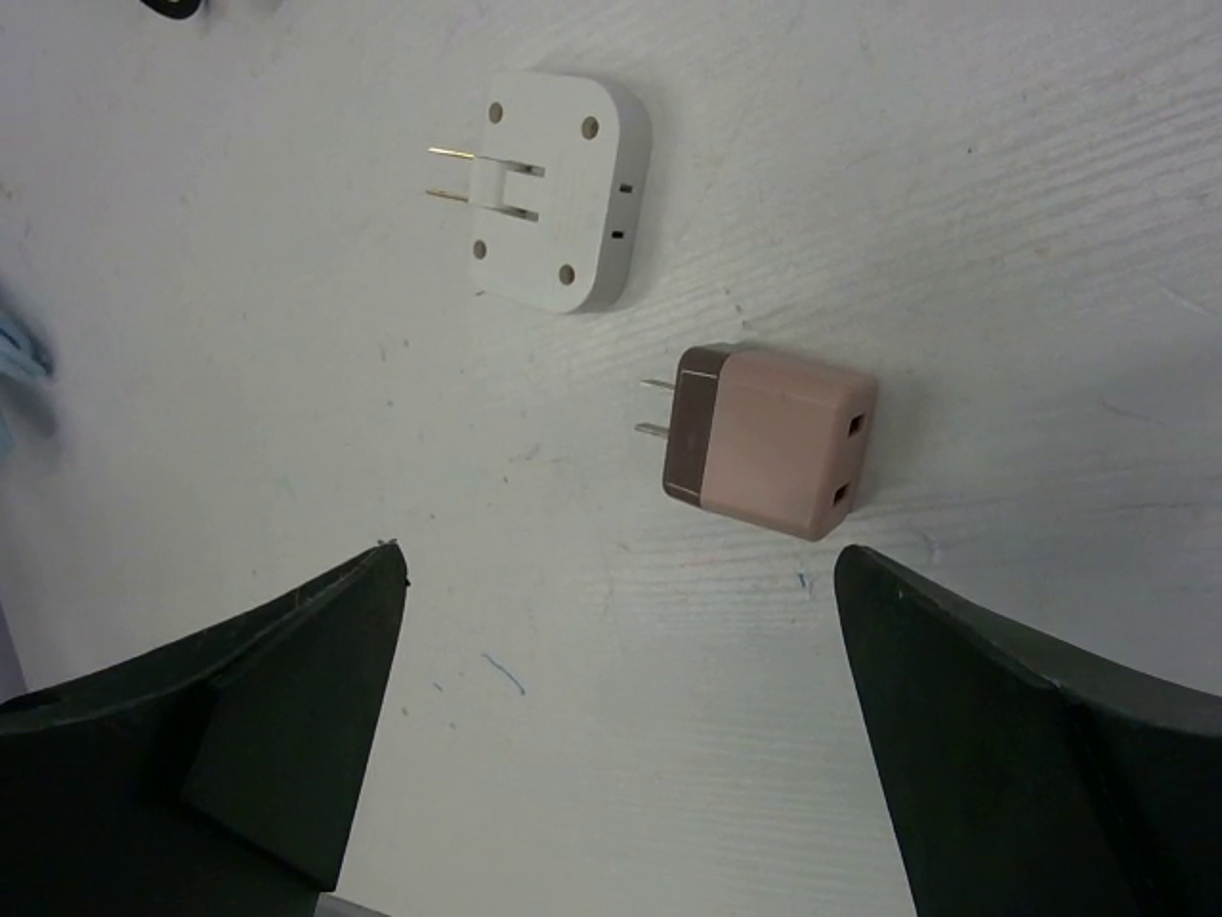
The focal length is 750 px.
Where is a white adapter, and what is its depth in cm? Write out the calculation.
Pixel: (562, 161)
Edges: (513, 299), (554, 75)
Span in pixels = sqrt((554 - 513)^2 + (299 - 75)^2) = 228 px
Physical span ≈ 6.3 cm
Depth = focal length * physical span / span in pixels = 750 * 6.3 / 228 = 20.7 cm
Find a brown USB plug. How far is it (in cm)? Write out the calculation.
Pixel: (770, 428)
Edges: (671, 416), (862, 463)
Span in pixels = sqrt((862 - 671)^2 + (463 - 416)^2) = 197 px
Physical span ≈ 4.8 cm
Depth = focal length * physical span / span in pixels = 750 * 4.8 / 197 = 18.3 cm
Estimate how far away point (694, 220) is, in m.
0.20
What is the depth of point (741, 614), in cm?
22.2
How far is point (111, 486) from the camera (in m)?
0.48
